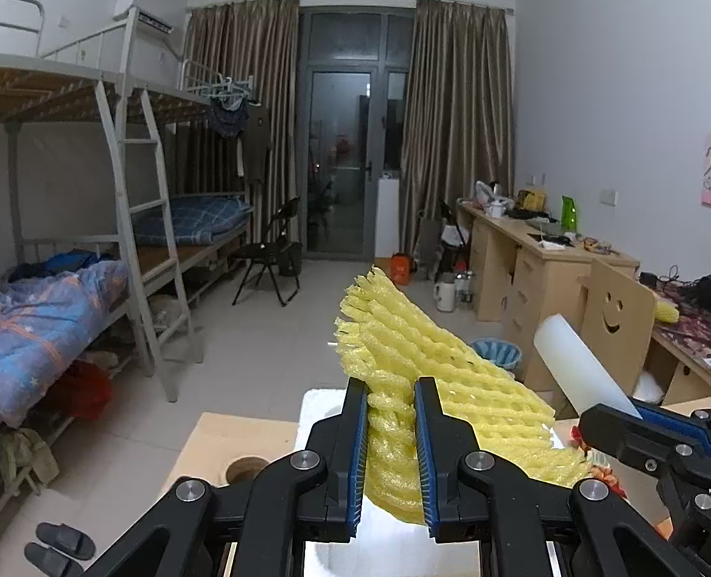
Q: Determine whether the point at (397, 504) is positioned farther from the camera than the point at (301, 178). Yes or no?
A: No
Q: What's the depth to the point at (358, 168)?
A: About 3.53 meters
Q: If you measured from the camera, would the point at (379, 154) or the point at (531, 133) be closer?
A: The point at (531, 133)
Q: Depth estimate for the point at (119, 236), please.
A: About 1.51 meters
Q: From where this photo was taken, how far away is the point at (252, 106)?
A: About 2.82 meters
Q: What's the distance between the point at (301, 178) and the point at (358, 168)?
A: About 0.56 meters
